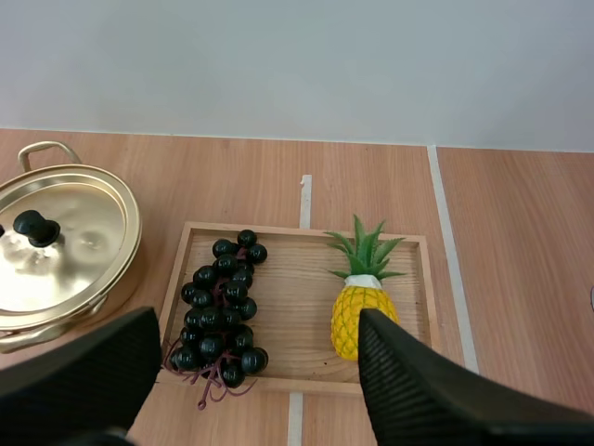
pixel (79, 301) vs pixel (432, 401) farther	Pixel (79, 301)
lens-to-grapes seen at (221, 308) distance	31.1 cm
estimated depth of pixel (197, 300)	31.5 cm
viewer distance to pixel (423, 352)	8.4 cm
